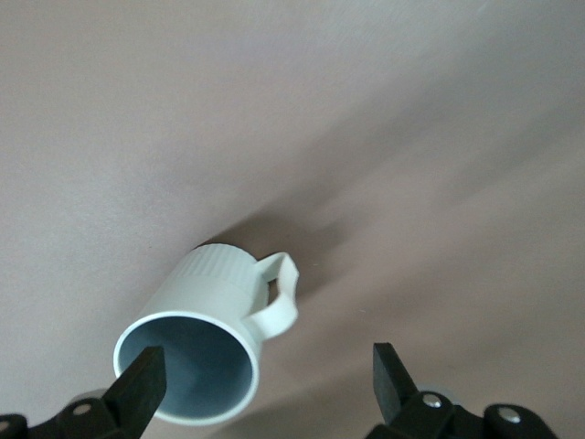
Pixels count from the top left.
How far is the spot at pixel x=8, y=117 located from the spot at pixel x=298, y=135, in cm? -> 20.4 cm.
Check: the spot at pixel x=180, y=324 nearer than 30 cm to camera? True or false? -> True.
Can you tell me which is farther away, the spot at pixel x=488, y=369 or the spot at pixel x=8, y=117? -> The spot at pixel x=488, y=369.
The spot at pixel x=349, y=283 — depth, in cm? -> 29.0 cm.
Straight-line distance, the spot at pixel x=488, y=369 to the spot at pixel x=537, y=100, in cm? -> 22.8 cm.
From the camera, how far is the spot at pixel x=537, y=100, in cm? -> 23.7 cm.
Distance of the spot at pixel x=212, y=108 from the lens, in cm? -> 24.7 cm.
